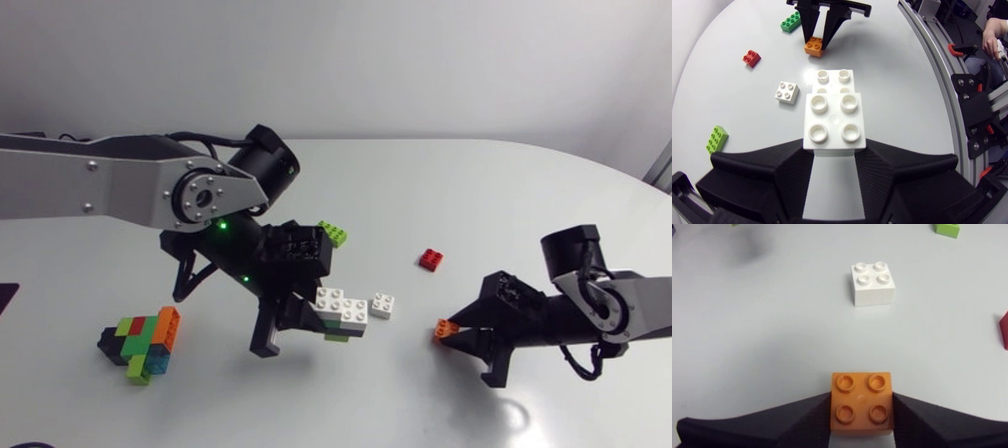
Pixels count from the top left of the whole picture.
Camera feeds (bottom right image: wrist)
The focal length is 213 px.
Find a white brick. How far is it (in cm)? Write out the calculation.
Location: (874, 282)
Edge pixels: (853, 285), (894, 280)
Span in the image = √((894 − 853)² + (285 − 280)²) = 41 px
True span ≈ 3.3 cm
Depth = focal length × true span ÷ span in the image = 213 × 3.3 ÷ 41 = 17.1 cm
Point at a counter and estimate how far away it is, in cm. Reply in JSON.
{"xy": [763, 335], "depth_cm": 15.3}
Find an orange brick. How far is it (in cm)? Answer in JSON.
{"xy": [862, 399], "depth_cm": 10.3}
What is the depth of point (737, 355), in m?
0.142
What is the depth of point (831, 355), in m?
0.147
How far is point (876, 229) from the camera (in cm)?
24.6
